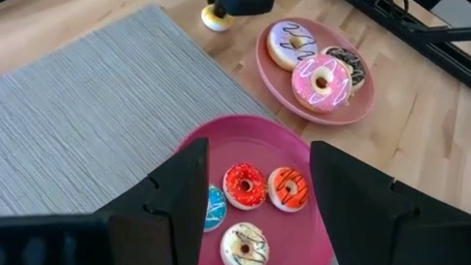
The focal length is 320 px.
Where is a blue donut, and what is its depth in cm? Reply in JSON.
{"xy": [217, 201], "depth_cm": 32.3}
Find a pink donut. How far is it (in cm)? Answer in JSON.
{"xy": [320, 77], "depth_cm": 44.7}
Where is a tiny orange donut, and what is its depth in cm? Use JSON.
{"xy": [287, 187], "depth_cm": 36.0}
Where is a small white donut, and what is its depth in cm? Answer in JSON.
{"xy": [245, 248], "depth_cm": 31.1}
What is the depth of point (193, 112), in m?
0.40
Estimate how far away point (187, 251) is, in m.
0.08
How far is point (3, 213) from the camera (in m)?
0.28
